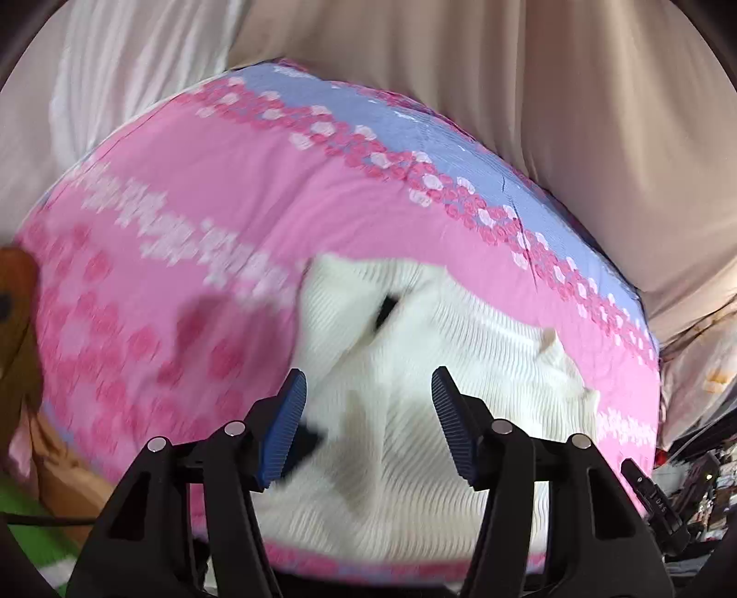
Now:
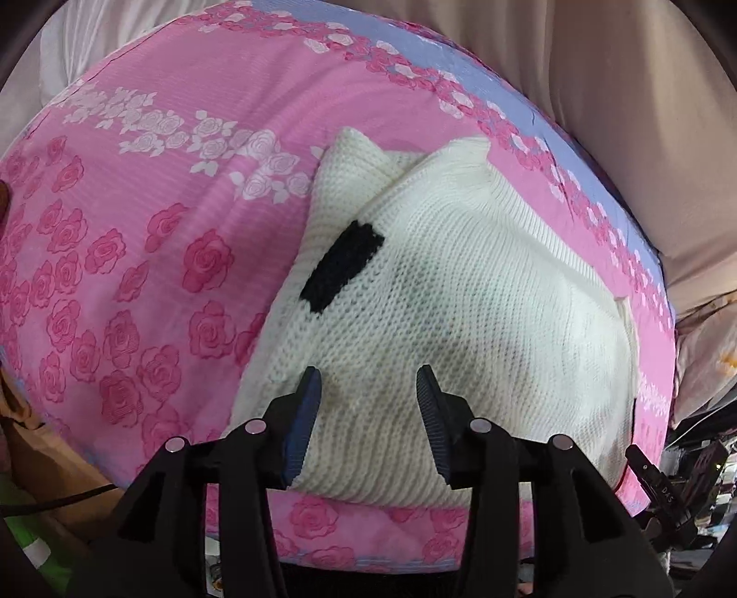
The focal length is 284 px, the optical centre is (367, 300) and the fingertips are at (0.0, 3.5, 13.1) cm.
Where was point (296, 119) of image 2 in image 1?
[285, 233]
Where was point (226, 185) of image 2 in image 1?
[234, 303]
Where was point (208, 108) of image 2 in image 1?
[212, 217]
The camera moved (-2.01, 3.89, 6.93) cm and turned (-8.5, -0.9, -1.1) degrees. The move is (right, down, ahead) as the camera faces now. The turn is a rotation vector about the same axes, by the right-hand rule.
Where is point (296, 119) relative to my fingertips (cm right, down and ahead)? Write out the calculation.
Match in image 1: (285, 233)
Lens distortion: too large to triangulate
Estimated depth ~ 19.7 cm
Right of the camera ~ -5.9 cm
Down from the camera ~ -15.1 cm
Offset = (right, down, depth) - fingertips = (-5.9, -15.1, 19.7) - (0.0, 3.5, 13.1) = (-5.9, -18.6, 6.6) cm
Would closing now pinch that exact spot? no
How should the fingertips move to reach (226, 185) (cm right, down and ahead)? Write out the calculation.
Match in image 1: (234, 303)
Lens distortion: too large to triangulate
Estimated depth ~ 15.0 cm
Right of the camera ~ -8.7 cm
Down from the camera ~ -7.2 cm
Offset = (right, down, depth) - fingertips = (-8.7, -7.2, 15.0) - (0.0, 3.5, 13.1) = (-8.7, -10.7, 1.9) cm
Would closing now pinch that exact spot? no
